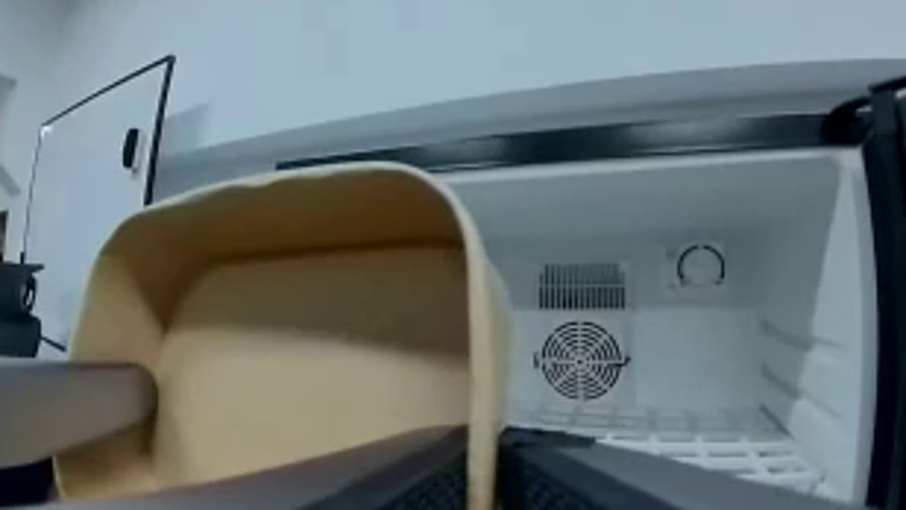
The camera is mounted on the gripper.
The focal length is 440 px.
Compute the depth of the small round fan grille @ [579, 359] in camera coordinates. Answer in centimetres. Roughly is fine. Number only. 44
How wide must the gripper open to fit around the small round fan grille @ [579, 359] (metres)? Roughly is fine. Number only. 0.08
